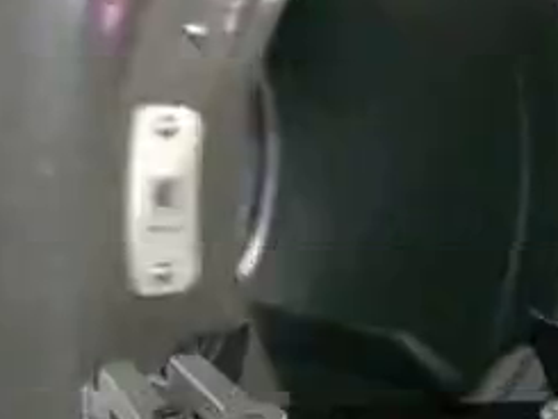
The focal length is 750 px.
the point at (23, 356) distance from the point at (5, 117) (centimeters): 9.5
the point at (96, 365) distance from the point at (26, 313) (centimeters): 3.6
the point at (117, 335) distance from the point at (105, 174) (centimeters): 6.9
camera range to the point at (105, 174) (centimeters): 32.1
the point at (26, 313) z distance from camera (centimeters): 31.4
